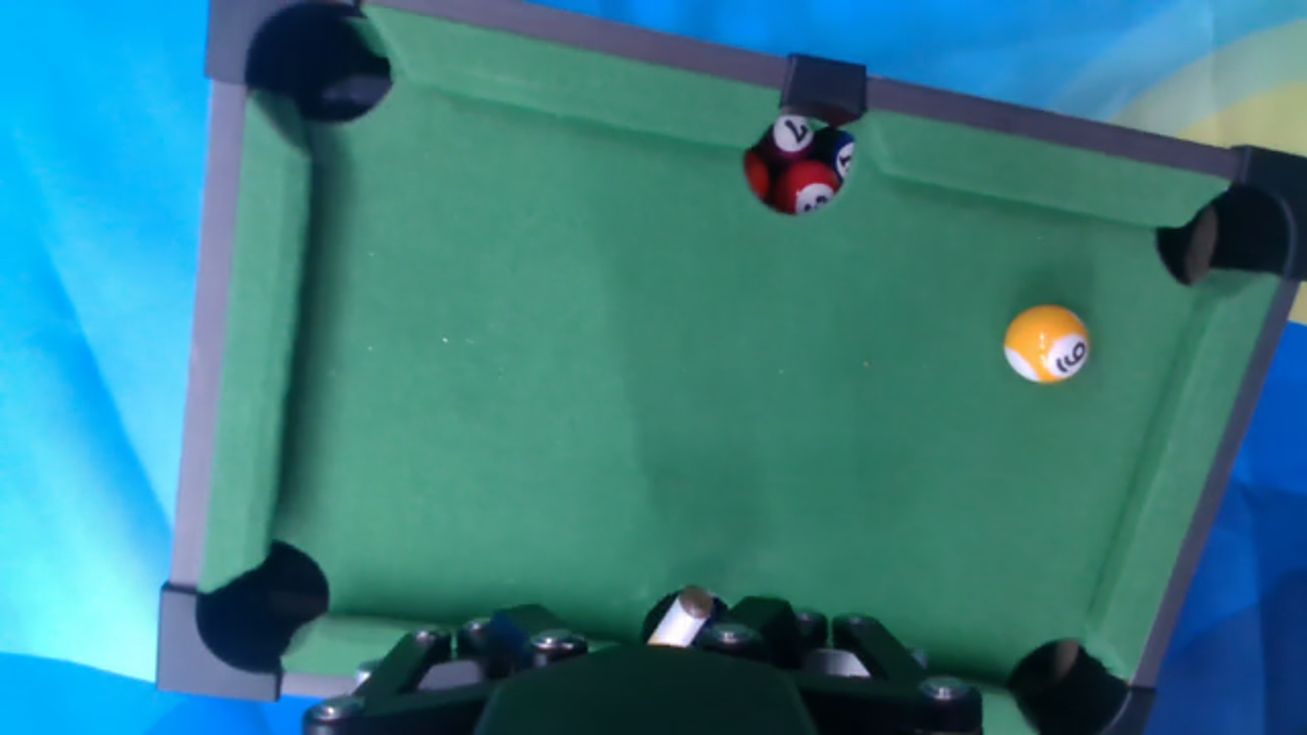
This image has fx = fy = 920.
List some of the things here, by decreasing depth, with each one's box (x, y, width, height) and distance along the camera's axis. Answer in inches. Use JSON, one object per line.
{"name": "red billiard ball", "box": [811, 127, 45, 55], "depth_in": 12.7}
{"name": "red billiard ball", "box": [772, 161, 67, 53], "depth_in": 12.7}
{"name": "red billiard ball", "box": [756, 114, 59, 55], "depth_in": 12.4}
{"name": "red billiard ball", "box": [743, 151, 29, 51], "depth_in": 12.4}
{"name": "green mini pool table", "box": [159, 0, 1142, 733], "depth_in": 11.8}
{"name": "orange striped billiard ball", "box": [1005, 304, 86, 80], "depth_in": 11.6}

